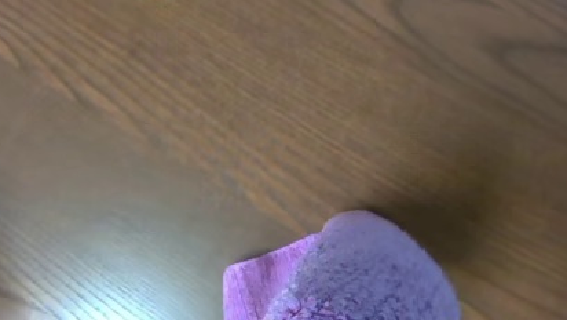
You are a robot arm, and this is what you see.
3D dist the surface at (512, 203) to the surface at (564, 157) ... 6.4 cm
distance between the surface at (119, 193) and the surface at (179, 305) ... 11.9 cm
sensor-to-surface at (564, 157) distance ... 39.9 cm
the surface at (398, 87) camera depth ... 42.5 cm
